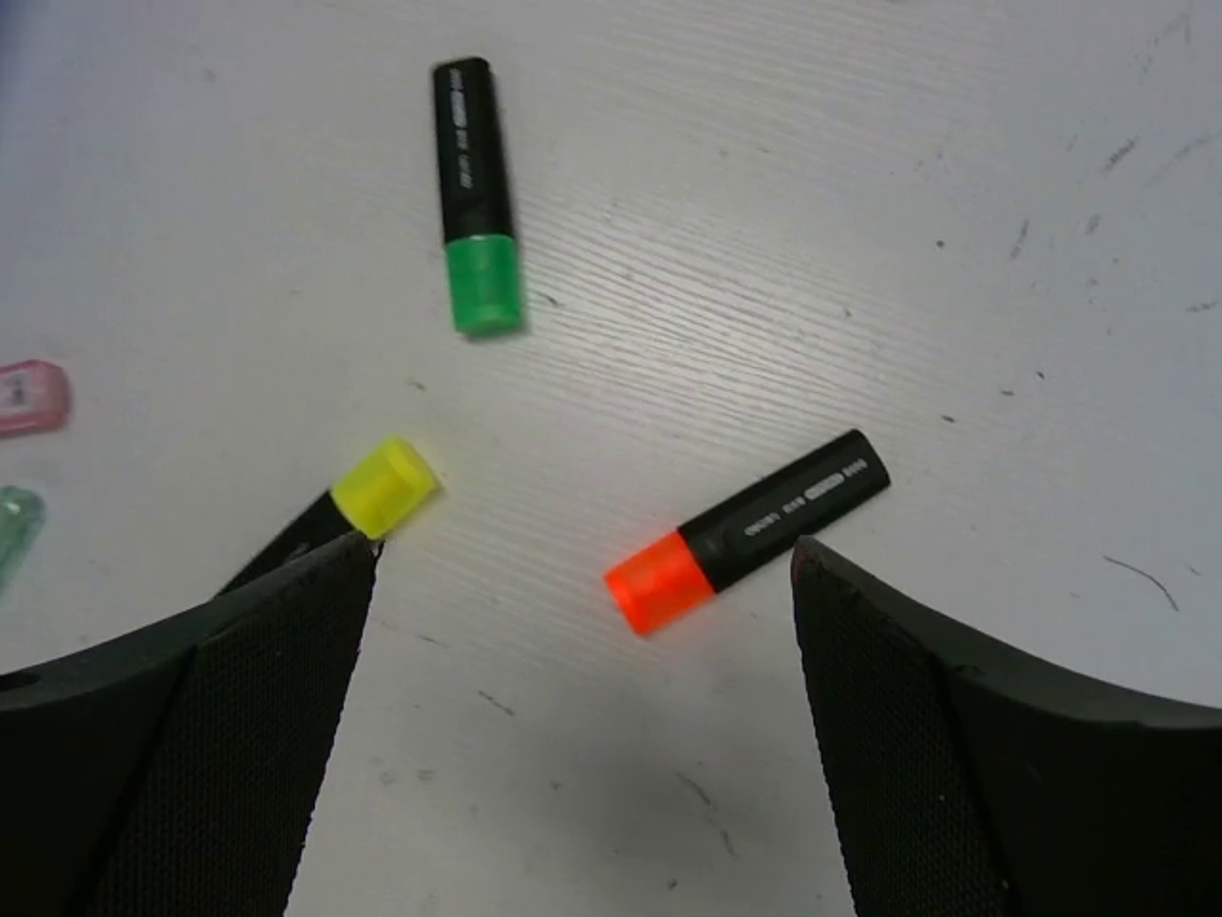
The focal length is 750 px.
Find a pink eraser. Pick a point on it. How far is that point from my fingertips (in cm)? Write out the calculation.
Where the fingertips would meet: pixel (579, 553), depth ≈ 14.9 cm
Pink eraser: pixel (35, 383), depth ≈ 30.5 cm
Forward = object depth − fingertip depth = 30.5 − 14.9 = 15.6 cm
Right of the fingertips ≈ -23.1 cm
Down from the fingertips ≈ -5.2 cm
Total distance = √(forward² + right² + down²) = √(15.6² + (-23.1)² + (-5.2)²) = 28.4 cm
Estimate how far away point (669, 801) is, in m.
0.273
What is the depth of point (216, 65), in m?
0.309
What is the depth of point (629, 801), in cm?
27.5
